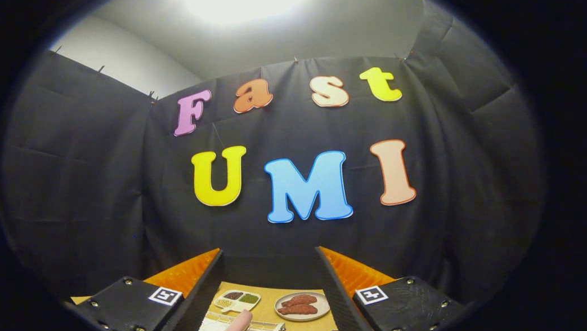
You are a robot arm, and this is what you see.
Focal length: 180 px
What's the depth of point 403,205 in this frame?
26.3 in.

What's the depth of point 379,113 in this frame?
31.6 in.

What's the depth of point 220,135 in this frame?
35.9 in.

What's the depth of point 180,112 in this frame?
40.2 in.

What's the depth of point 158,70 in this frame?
54.1 in.

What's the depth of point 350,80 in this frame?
34.6 in.

